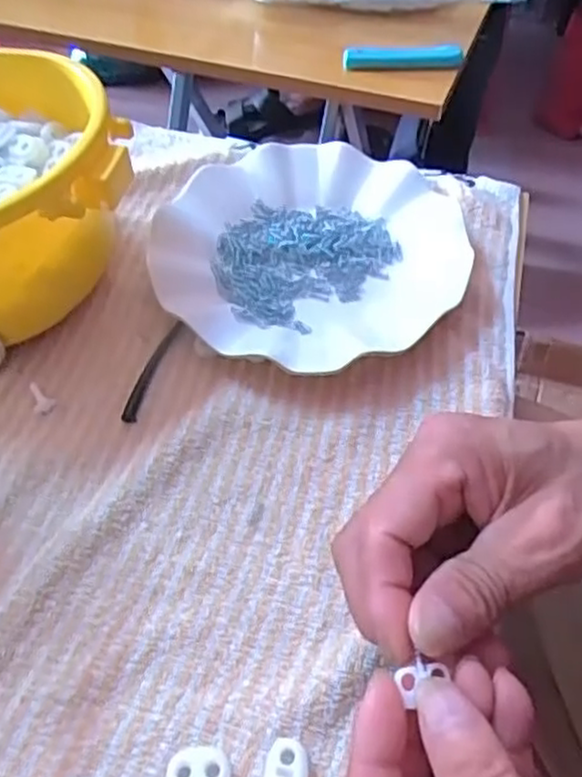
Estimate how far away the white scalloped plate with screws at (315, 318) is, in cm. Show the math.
Edge pixels: (146, 258), (474, 258)
Actual span ≈ 19.9 cm
Span in pixels = 474 - 146 = 328 px
Focal length ≈ 720 px
Depth = focal length * actual span / span in pixels = 720 * 19.9 / 328 = 43.7 cm
